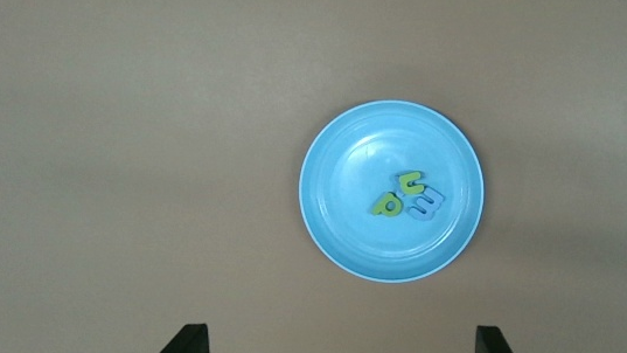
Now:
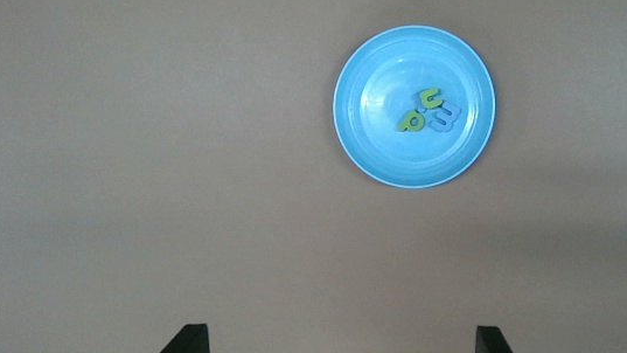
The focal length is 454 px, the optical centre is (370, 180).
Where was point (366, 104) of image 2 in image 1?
[337, 180]
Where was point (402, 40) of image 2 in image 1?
[385, 114]
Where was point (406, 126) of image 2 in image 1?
[381, 210]
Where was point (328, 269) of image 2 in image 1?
out of view
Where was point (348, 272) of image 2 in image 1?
out of view
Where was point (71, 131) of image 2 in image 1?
[5, 172]
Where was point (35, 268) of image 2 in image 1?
out of view
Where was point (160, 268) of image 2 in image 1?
[94, 333]
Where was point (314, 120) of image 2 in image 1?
[279, 191]
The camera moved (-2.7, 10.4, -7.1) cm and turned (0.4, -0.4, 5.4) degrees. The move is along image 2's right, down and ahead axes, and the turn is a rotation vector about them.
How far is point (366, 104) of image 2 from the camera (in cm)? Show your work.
In image 1: (337, 180)
Lens distortion: small
Corrected for the turn = (337, 180) rotated by (-0.4, 0.4, -5.4) degrees = (340, 186)
Disparity in y = 186 - 104 = 82 px
Pixels from centre = 186 - 180 = 6 px
Depth = (focal length * move down - pixels from centre * move ahead) / disparity = (454 * 10.4 - 6 * (-7.1)) / 82 = (4721.6 - (-42.6)) / 82 = 4764.2 / 82 = 58.1 cm
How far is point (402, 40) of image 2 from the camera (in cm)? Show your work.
In image 1: (385, 114)
Lens distortion: small
Corrected for the turn = (385, 114) rotated by (-0.4, 0.4, -5.4) degrees = (382, 116)
Disparity in y = 116 - 40 = 76 px
Pixels from centre = 116 - 180 = -64 px
Depth = (focal length * move down - pixels from centre * move ahead) / disparity = (454 * 10.4 - (-64) * (-7.1)) / 76 = (4721.6 - 454.4) / 76 = 4267.2 / 76 = 56.1 cm
